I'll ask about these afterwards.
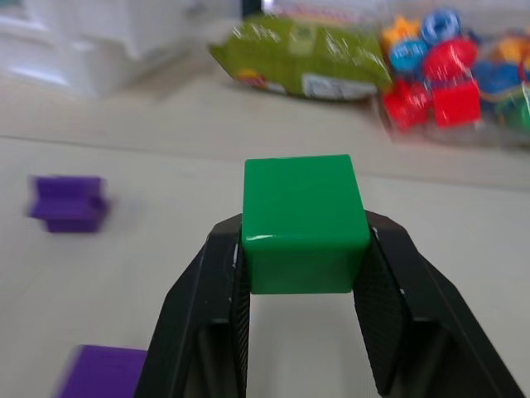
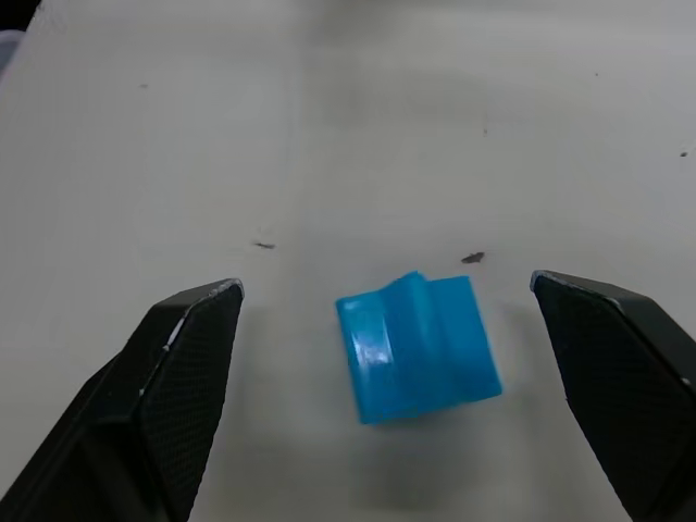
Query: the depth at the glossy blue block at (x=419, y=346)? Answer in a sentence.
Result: It's roughly 9.1 cm from the lens.
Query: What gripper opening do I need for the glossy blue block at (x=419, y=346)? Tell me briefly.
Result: Approximately 3.1 cm.
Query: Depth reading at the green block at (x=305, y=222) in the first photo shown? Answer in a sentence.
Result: The camera is 7.5 cm from the green block at (x=305, y=222) in the first photo shown.
